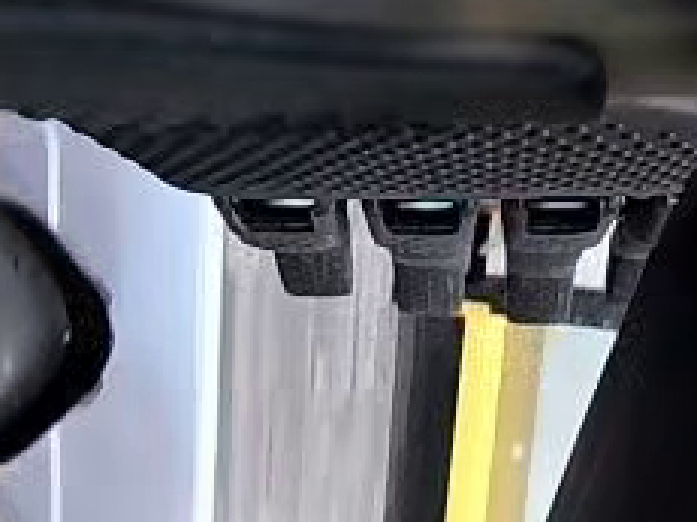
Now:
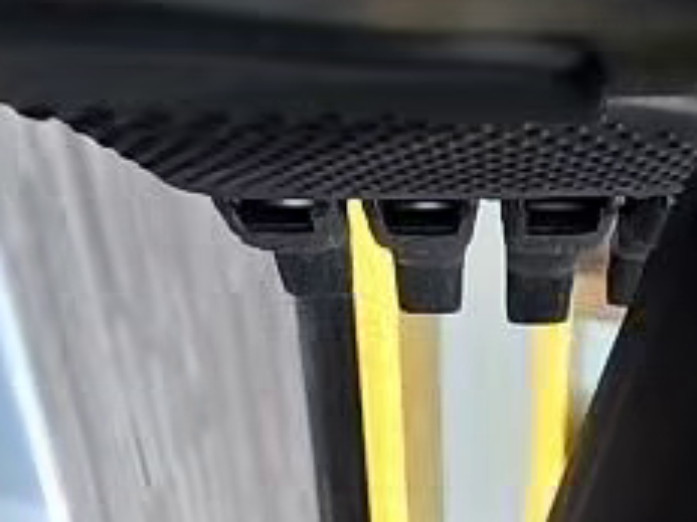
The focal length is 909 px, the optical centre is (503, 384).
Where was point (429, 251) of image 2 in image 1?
on the gripper
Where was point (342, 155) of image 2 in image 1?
on the gripper
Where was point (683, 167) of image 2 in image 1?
on the gripper
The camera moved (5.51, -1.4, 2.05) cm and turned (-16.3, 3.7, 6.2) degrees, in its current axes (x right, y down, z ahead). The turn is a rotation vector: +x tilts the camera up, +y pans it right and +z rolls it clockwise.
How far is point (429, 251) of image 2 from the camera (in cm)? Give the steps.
Same point in image 1: it moves with the camera, so can't triangulate
Depth ~ 15.8 cm
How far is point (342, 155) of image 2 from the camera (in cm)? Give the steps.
Same point in image 1: it moves with the camera, so can't triangulate
Depth ~ 10.5 cm
